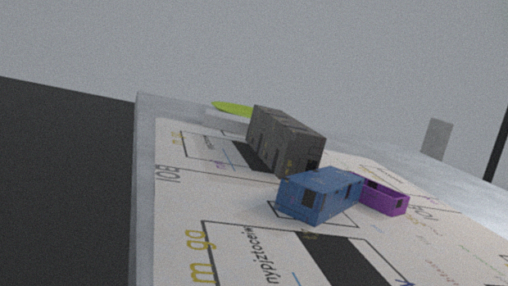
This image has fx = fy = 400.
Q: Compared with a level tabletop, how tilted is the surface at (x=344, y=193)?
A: About 90 deg
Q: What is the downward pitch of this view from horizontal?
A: About 11 deg
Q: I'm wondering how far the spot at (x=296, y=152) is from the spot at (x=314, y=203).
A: About 0.117 m
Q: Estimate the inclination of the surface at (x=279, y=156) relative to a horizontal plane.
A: About 89 deg
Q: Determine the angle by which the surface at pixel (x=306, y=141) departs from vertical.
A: About 0 deg
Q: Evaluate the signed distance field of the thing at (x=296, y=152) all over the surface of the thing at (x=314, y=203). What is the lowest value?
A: About 0.014 m
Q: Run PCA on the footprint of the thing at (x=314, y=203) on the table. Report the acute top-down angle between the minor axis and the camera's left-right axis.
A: About 30 deg
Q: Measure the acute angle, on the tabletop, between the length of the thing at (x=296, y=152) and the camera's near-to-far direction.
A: About 17 deg
